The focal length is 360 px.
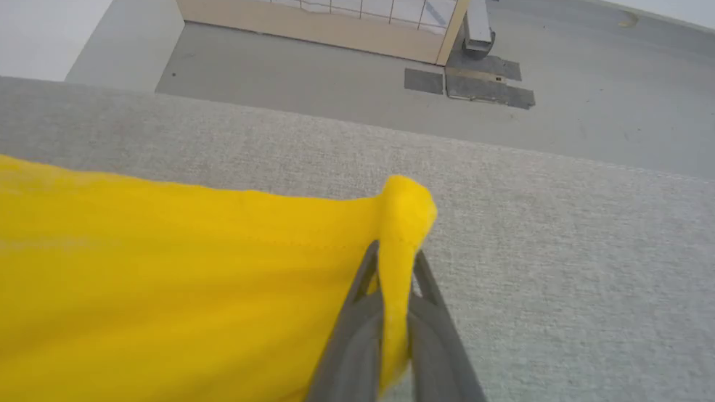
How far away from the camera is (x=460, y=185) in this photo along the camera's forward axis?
159 millimetres

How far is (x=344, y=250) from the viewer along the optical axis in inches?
5.05

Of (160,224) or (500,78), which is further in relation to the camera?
(500,78)

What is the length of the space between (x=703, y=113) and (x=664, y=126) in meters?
0.126

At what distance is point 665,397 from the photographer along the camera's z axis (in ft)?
0.384

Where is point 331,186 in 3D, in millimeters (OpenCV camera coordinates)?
(-11, -6, 157)

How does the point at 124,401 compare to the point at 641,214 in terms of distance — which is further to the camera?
the point at 641,214

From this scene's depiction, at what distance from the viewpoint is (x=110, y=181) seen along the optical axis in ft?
0.456

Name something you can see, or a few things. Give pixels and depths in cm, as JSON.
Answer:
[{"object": "T-shirt", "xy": [98, 283], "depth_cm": 11.7}]

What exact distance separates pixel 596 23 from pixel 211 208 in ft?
3.117

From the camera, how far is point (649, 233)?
0.513 feet

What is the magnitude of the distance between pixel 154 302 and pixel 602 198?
0.194 metres

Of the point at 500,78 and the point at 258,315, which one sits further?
the point at 500,78

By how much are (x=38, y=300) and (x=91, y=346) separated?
0.024 meters

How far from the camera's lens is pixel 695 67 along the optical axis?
0.756 meters

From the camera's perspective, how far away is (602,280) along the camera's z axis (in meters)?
0.139

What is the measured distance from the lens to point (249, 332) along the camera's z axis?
0.368 feet

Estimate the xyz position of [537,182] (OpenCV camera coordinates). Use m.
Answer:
(0.087, -0.009, 0.167)
